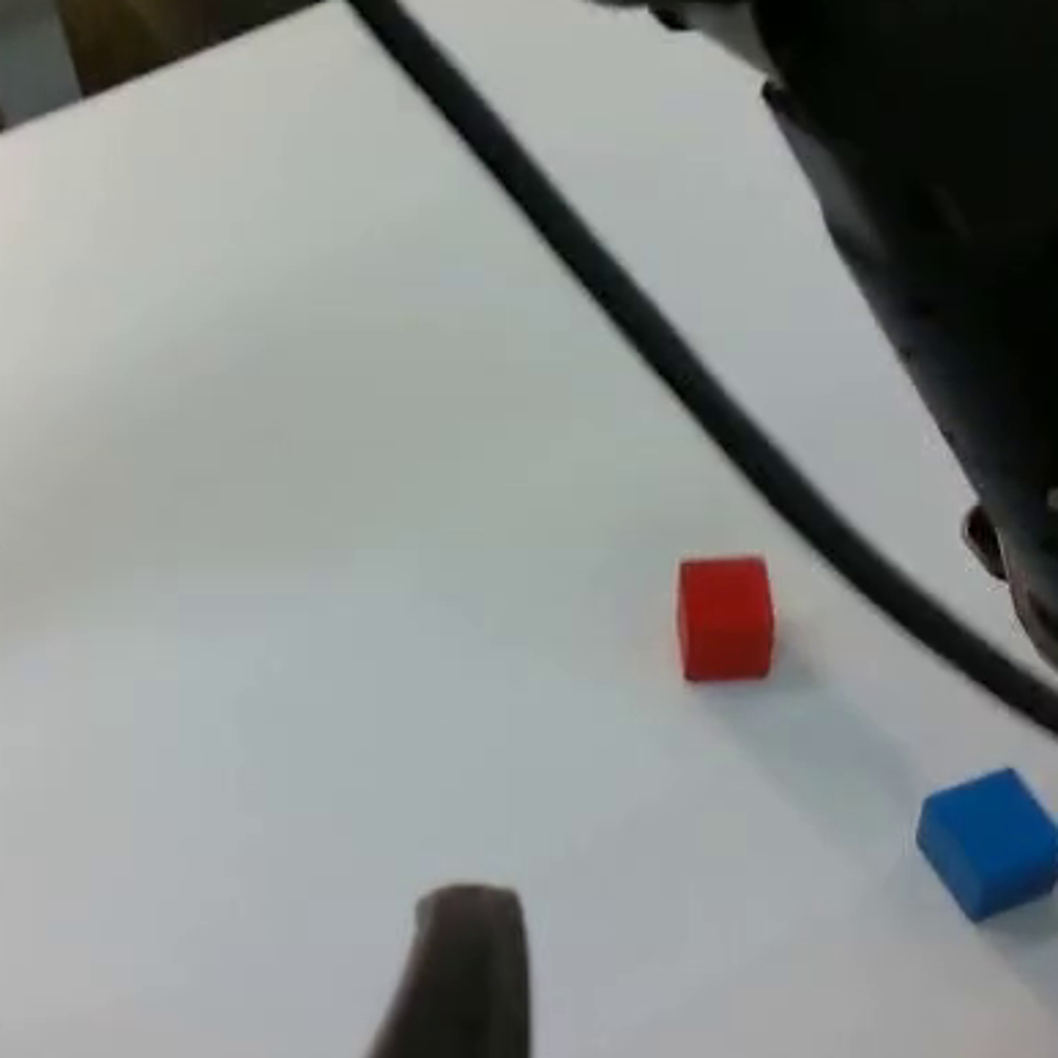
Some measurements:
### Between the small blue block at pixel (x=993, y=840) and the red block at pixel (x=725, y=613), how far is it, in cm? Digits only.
10.9

